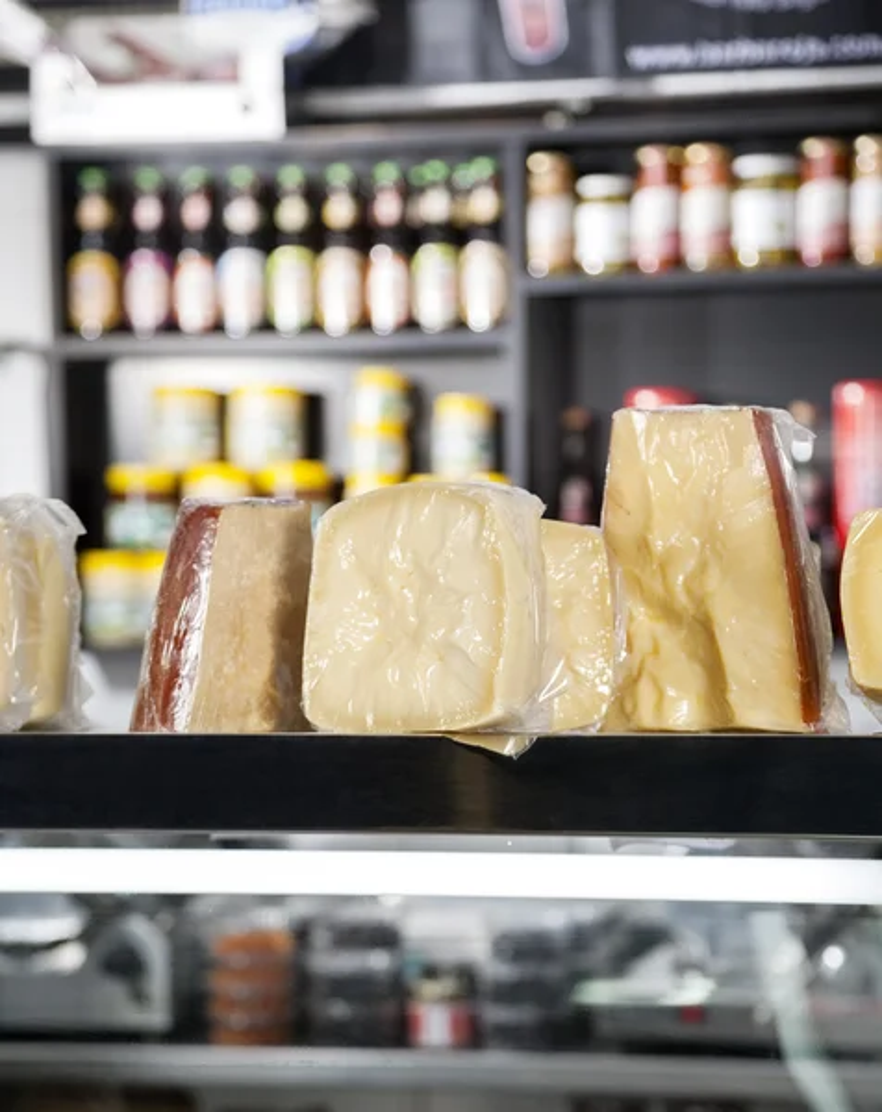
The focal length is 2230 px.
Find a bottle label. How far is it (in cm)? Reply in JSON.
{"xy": [241, 290], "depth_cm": 263.2}
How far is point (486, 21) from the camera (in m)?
2.579
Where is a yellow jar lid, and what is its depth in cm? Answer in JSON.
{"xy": [295, 477], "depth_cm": 260.1}
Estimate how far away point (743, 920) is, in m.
1.688
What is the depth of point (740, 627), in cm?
148.0
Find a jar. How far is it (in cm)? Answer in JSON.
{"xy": [656, 208], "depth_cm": 256.6}
